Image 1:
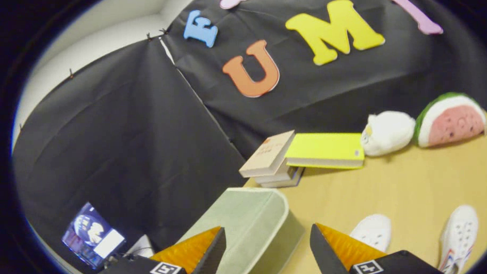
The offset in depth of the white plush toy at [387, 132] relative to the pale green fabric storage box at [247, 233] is 9.9 centimeters.
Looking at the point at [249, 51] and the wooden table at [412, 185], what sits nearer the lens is the wooden table at [412, 185].
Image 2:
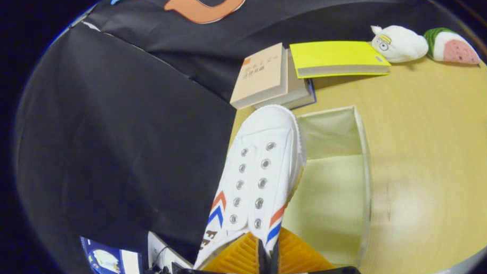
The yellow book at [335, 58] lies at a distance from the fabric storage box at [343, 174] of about 33.3 centimeters.
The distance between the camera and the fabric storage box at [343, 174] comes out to 28.4 centimeters.
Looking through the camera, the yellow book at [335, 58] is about 35.3 centimeters away.
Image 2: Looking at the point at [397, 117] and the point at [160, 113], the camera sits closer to the point at [397, 117].
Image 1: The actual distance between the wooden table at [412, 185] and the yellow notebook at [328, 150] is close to 29.6 centimeters.
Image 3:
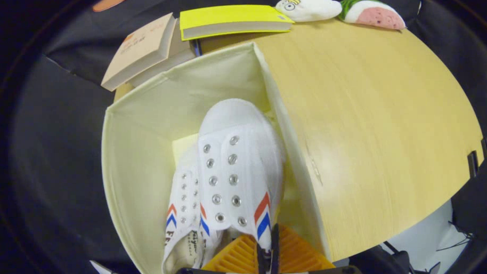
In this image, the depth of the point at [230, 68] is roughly 16.6 centimeters.
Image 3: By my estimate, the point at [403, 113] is 23.2 centimeters from the camera.
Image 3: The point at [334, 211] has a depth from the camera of 22.0 centimeters.
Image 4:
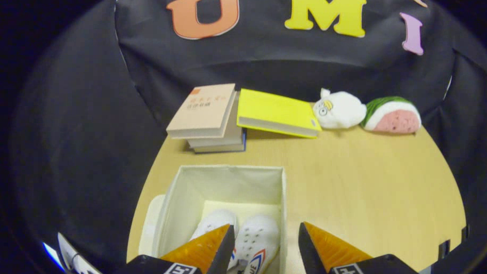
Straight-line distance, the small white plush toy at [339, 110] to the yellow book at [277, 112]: 20.4 centimeters.
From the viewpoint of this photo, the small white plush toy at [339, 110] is 48.7 centimeters away.
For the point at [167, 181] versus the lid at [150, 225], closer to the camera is the lid at [150, 225].
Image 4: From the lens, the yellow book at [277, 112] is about 51.2 centimeters away.
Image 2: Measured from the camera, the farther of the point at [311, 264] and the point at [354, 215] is the point at [354, 215].
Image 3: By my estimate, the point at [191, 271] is 5.6 centimeters from the camera.
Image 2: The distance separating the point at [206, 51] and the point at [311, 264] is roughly 87.9 centimeters.
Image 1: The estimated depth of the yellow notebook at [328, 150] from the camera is 49.0 centimeters.
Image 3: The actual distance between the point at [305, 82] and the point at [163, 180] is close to 31.5 centimeters.
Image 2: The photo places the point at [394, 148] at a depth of 24.2 centimeters.
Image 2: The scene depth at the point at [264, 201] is 11.9 centimeters.
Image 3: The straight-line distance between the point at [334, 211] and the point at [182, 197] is 23.1 centimeters.
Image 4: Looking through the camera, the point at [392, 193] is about 30.9 centimeters away.
